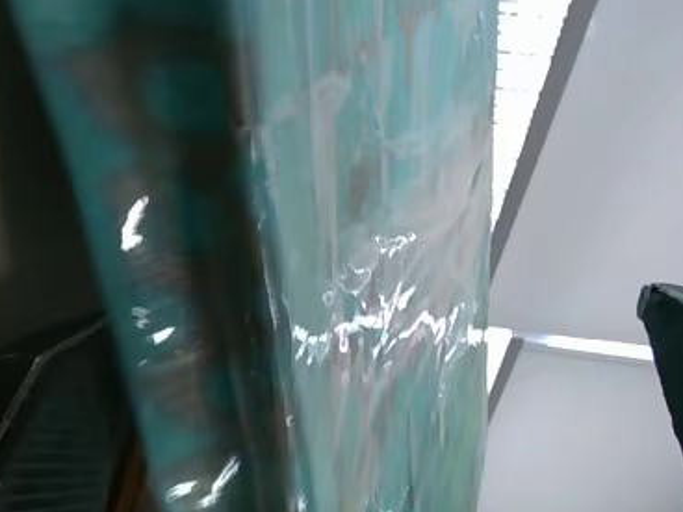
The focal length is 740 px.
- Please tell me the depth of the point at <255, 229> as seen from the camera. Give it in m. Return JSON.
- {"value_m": 0.063}
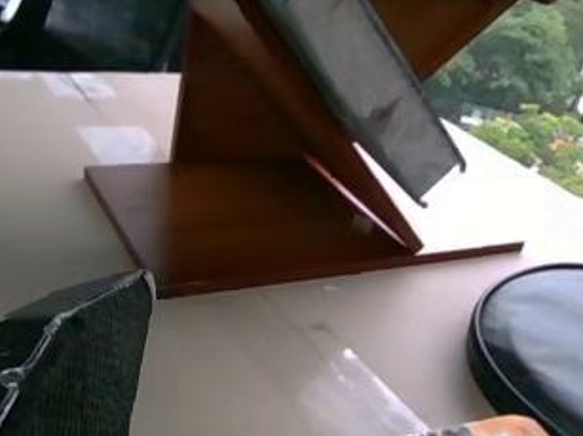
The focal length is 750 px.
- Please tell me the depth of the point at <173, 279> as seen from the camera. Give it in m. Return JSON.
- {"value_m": 0.391}
